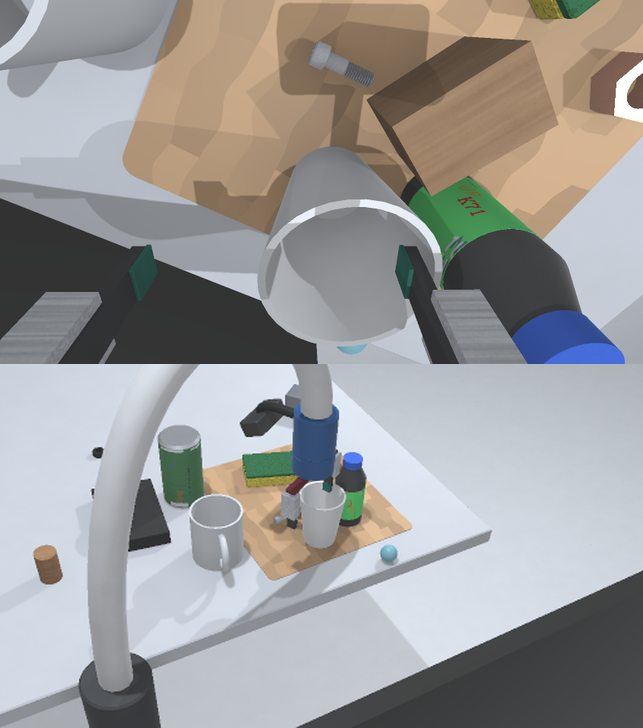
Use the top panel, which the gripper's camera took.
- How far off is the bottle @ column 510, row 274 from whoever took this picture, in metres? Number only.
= 0.125
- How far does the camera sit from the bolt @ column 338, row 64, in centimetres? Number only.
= 16.8
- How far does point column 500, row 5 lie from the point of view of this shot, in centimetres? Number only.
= 17.0
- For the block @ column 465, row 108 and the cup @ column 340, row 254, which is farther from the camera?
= cup
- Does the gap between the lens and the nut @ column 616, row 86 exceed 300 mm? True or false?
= false
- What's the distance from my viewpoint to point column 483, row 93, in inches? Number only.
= 5.2
